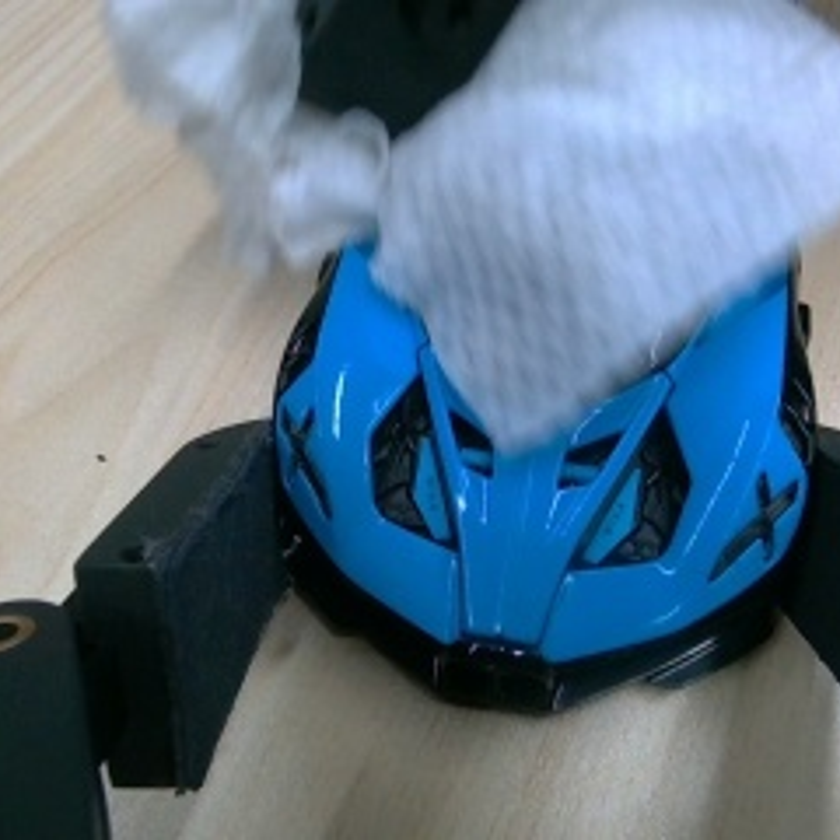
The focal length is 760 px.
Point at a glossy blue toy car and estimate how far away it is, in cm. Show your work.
Pixel: (547, 572)
Edge pixels: (281, 468), (802, 498)
Apparent size = √((802 - 281)² + (498 - 468)²) = 522 px
Real size ≈ 5.6 cm
Distance = focal length × real size / apparent size = 760 × 5.6 / 522 = 8.2 cm
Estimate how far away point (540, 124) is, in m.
0.090
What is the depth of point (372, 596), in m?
0.082
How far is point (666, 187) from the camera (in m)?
0.086
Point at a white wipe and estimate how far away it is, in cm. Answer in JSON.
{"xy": [666, 131], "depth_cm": 8.6}
